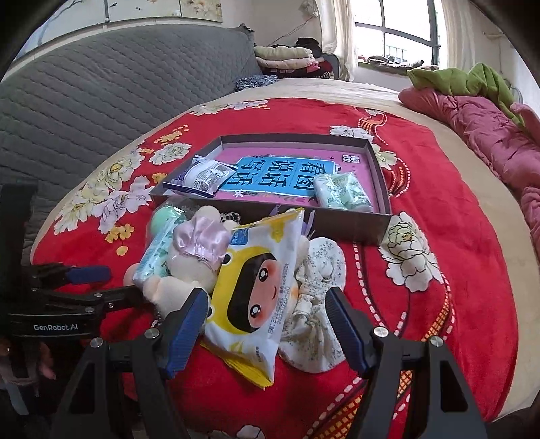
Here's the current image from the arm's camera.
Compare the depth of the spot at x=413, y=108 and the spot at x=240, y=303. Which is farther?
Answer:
the spot at x=413, y=108
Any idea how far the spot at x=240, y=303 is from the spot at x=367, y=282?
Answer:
11.4 centimetres
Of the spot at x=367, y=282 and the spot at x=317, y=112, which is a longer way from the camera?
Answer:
the spot at x=317, y=112
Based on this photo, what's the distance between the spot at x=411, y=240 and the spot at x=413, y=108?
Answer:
97.5 centimetres
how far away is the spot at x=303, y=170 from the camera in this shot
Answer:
30.8 centimetres
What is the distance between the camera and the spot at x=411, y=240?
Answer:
17.1 centimetres
